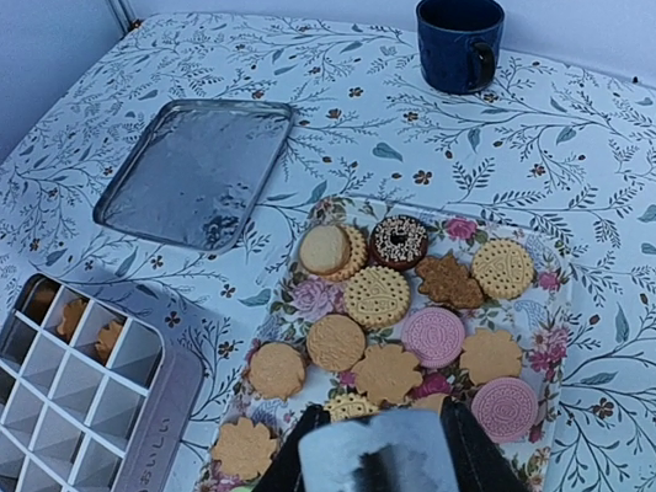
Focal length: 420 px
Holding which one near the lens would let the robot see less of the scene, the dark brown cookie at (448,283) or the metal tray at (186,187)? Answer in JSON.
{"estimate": "the metal tray"}

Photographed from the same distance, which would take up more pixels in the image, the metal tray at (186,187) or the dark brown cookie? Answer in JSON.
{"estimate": "the metal tray"}

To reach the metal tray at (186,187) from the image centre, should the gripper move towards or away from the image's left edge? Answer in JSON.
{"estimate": "towards"}

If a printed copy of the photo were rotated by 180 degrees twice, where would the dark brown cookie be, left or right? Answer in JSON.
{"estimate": "right"}

